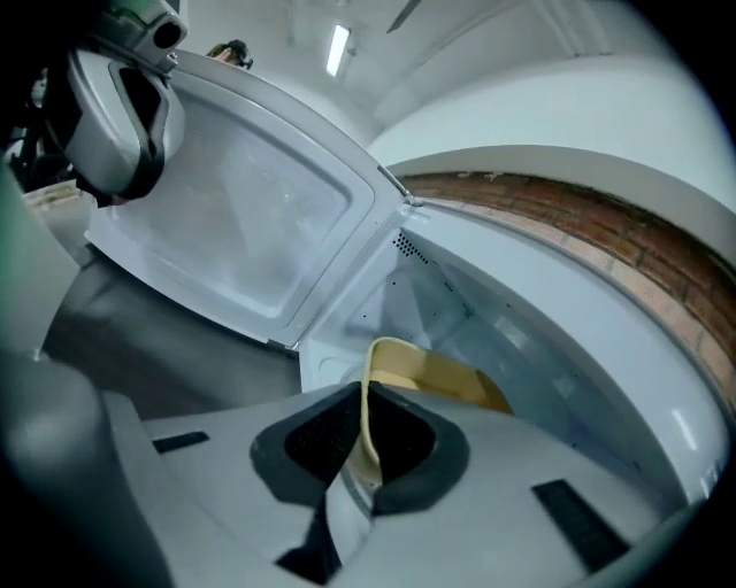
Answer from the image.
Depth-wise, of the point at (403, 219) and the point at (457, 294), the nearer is the point at (403, 219).
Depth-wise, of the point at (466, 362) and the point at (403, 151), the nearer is the point at (466, 362).
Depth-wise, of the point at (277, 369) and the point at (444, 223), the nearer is the point at (444, 223).
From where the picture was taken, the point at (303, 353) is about two hundred nine millimetres away.
